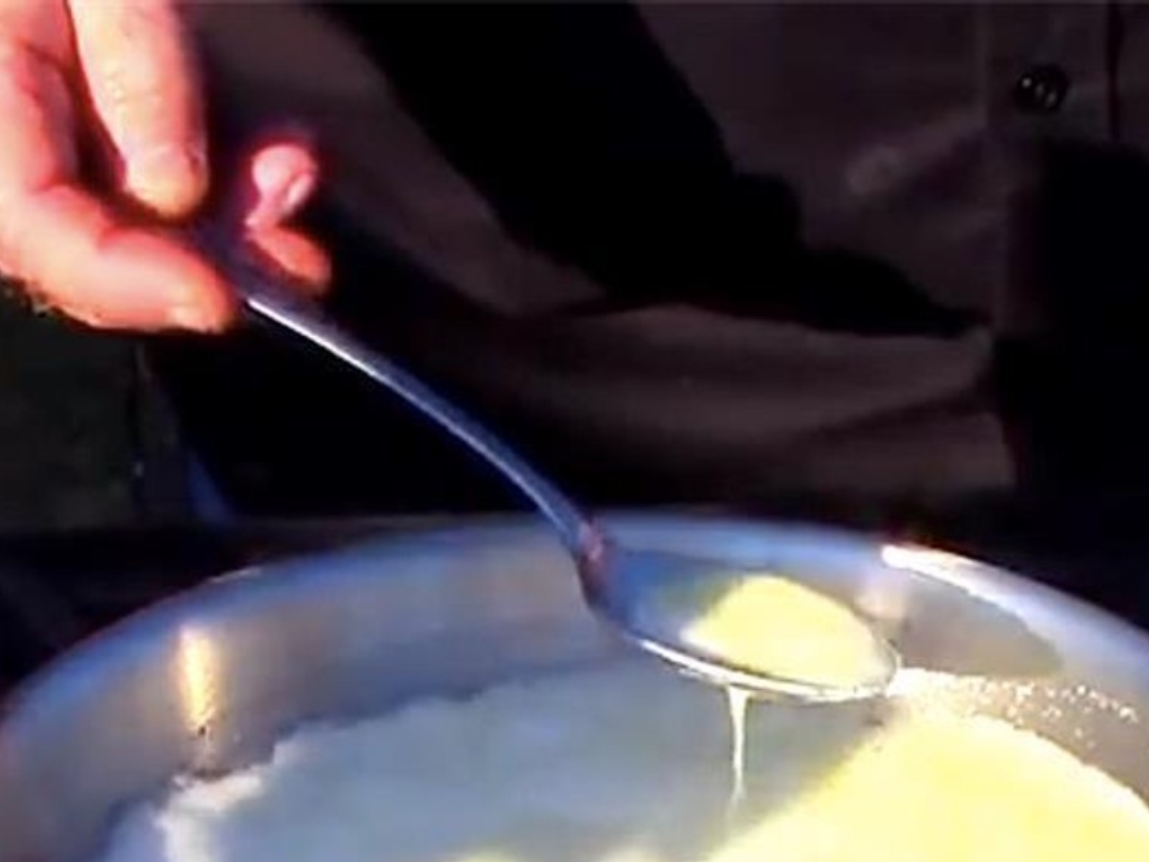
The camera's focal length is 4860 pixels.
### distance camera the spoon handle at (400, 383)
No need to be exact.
96 cm

